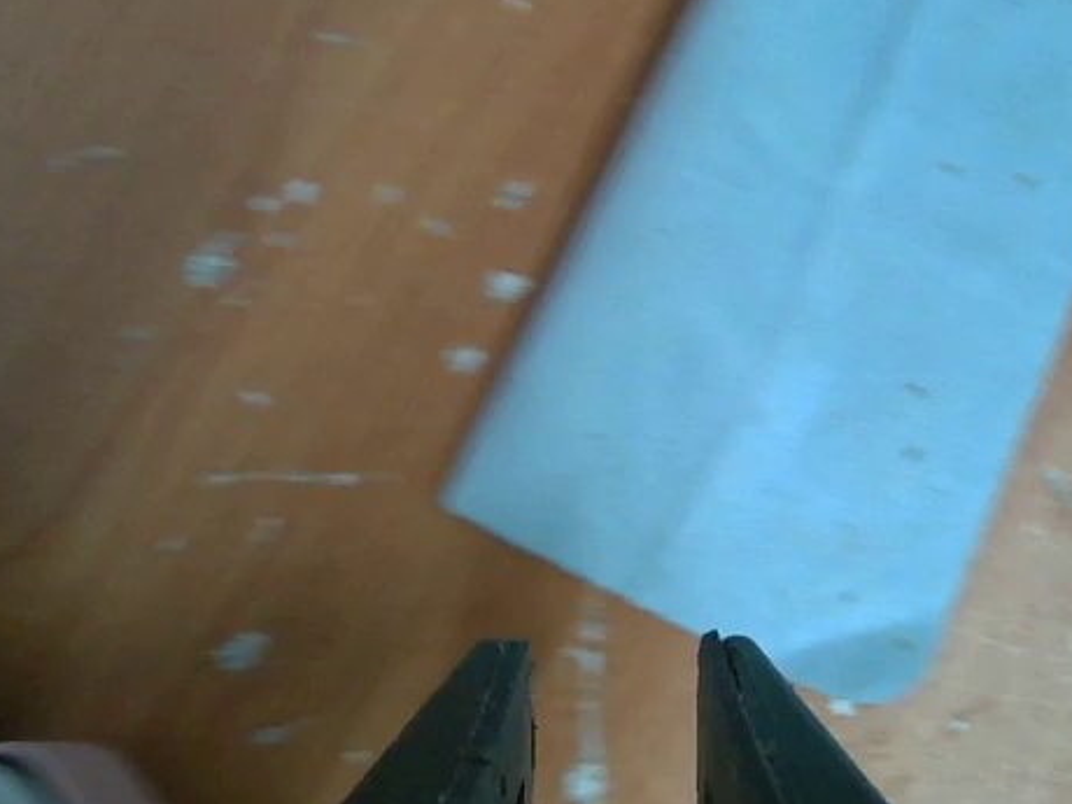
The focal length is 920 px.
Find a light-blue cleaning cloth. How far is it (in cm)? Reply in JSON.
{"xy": [753, 427], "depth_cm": 13.3}
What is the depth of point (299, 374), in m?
0.132
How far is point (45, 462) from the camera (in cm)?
13.1
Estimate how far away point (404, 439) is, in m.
0.132
